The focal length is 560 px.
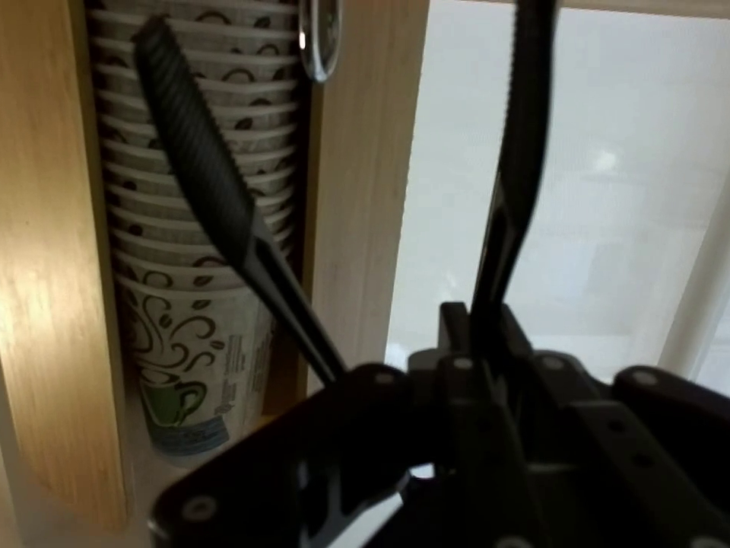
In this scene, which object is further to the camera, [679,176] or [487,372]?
[679,176]

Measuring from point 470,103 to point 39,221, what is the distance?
0.600m

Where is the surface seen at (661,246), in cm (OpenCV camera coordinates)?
(37.8, -3.5, 70.7)

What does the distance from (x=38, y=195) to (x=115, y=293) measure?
5.1cm

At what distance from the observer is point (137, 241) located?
229 mm

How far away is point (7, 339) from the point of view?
0.290 metres

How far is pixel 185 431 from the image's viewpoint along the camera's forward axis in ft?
0.915

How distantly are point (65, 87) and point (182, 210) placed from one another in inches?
2.35

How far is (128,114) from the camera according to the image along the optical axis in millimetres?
211

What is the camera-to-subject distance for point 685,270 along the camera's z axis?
0.707 metres

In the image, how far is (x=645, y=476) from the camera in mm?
83

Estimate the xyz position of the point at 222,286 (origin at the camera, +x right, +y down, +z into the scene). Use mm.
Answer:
(-61, 5, 241)

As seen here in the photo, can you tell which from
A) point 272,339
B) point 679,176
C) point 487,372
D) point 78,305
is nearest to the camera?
point 487,372

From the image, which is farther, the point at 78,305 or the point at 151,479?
the point at 151,479

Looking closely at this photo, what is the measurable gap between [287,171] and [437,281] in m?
0.629

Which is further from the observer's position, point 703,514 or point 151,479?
point 151,479

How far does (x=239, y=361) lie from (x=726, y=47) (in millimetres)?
626

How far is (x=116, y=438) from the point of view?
0.878 feet

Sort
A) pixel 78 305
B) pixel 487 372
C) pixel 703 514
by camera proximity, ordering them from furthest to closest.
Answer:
pixel 78 305, pixel 487 372, pixel 703 514

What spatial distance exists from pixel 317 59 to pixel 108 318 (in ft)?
0.463

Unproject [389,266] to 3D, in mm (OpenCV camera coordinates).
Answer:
(14, -5, 327)

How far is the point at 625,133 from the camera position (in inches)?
26.33

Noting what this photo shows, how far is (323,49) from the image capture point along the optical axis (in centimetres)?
22.0
